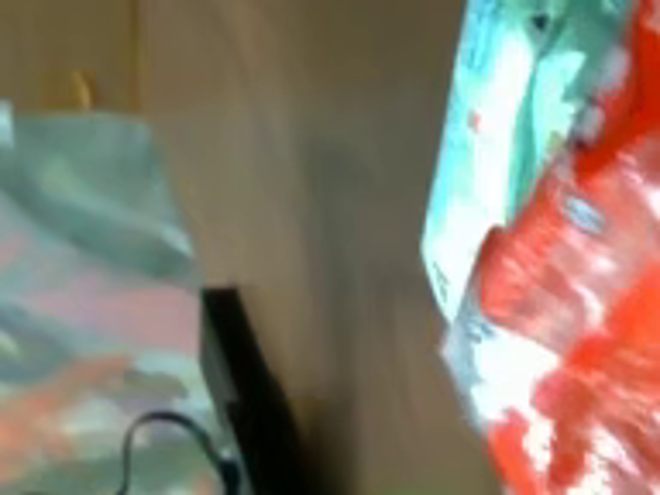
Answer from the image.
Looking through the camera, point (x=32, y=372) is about 48 inches away.
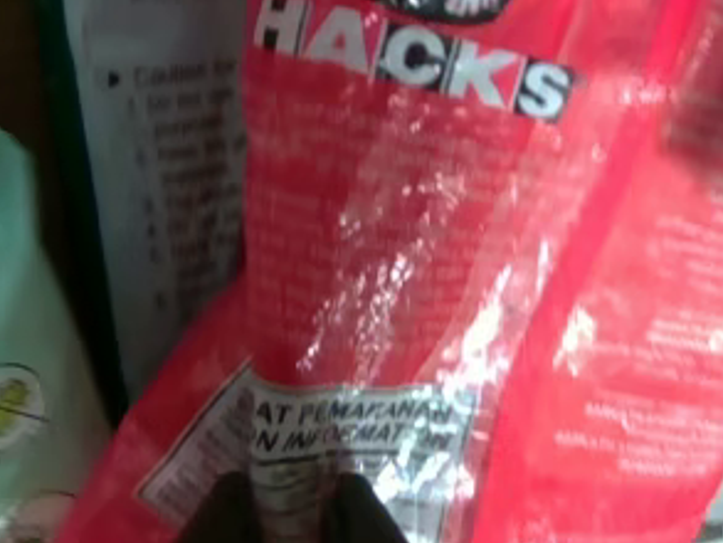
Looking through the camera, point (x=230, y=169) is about 4 inches away.
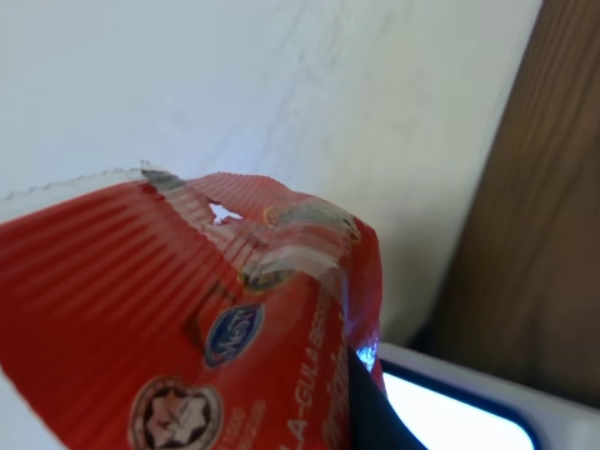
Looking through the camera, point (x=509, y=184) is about 11 inches away.
